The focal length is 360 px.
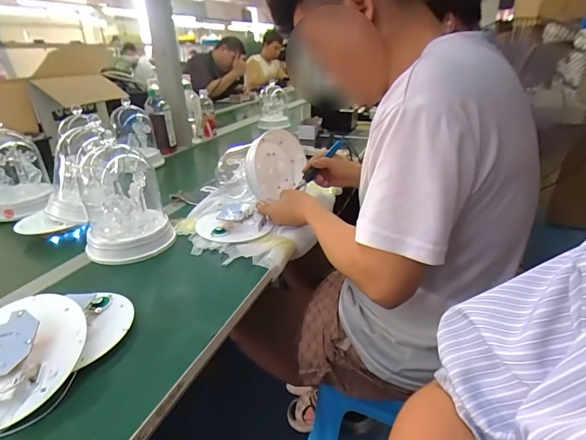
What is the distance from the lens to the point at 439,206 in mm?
426

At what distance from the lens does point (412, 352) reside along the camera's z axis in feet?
1.932

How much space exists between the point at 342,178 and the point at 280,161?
139 millimetres

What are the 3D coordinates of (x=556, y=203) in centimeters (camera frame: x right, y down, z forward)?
(135.9, -8.3, 189.4)

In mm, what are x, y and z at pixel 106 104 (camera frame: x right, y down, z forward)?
(-695, -430, 1313)

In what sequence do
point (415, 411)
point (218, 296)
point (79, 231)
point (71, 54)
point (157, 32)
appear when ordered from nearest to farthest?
point (415, 411) → point (218, 296) → point (79, 231) → point (157, 32) → point (71, 54)

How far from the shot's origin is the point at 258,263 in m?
0.583

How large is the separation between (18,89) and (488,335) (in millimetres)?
1373

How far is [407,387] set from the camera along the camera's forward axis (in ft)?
2.035

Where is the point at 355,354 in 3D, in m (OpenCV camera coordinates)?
(0.111, 0.240, 0.637)

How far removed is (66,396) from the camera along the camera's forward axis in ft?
1.193

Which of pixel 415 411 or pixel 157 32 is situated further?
pixel 157 32

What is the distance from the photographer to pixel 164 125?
45.82 inches

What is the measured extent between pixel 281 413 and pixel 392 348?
0.576 metres

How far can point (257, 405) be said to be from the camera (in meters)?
1.018

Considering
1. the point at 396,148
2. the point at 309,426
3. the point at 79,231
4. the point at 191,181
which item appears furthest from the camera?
the point at 191,181

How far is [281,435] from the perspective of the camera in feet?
3.264

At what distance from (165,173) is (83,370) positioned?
2.771 ft

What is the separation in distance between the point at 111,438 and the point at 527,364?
372 mm

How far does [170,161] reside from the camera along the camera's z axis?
3.973 ft

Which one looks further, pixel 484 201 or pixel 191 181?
pixel 191 181
